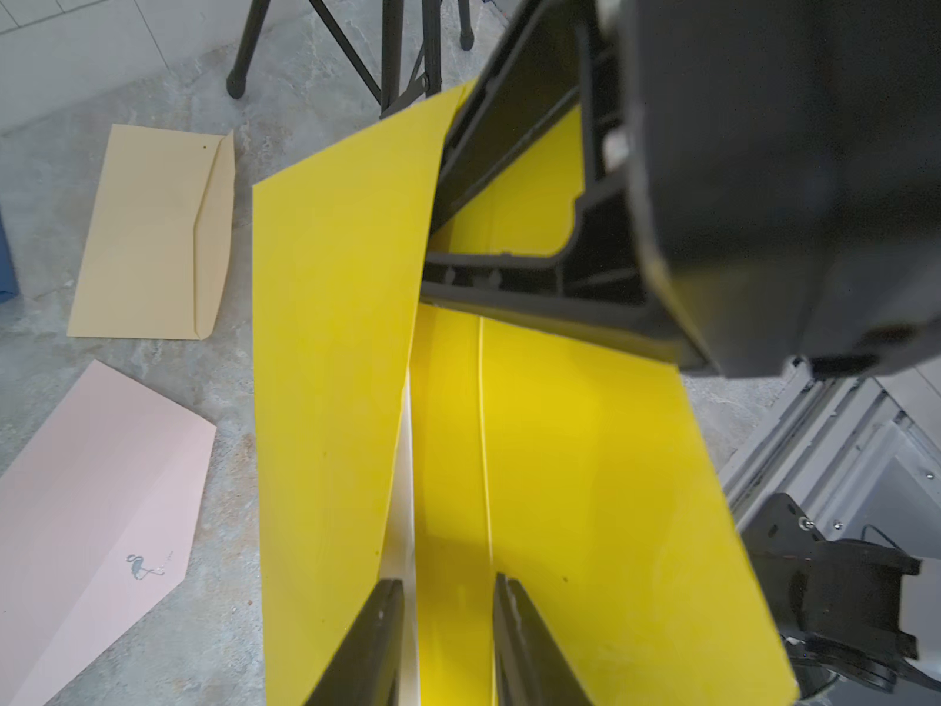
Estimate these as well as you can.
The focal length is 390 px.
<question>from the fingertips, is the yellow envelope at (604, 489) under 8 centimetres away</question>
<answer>yep</answer>
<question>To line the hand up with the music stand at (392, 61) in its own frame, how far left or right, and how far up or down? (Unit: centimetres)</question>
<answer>left: 5.3 centimetres / up: 16.4 centimetres</answer>
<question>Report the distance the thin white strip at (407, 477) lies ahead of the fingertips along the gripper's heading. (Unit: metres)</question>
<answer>0.025 metres</answer>
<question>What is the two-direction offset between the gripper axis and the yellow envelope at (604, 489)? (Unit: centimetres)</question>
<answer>right: 3.6 centimetres / up: 2.4 centimetres</answer>
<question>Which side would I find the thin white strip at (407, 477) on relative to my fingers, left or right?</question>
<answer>left</answer>
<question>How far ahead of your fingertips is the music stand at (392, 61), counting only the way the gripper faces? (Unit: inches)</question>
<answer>15.4 inches</answer>
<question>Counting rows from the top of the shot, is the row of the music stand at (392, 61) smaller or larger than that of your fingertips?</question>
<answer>smaller</answer>
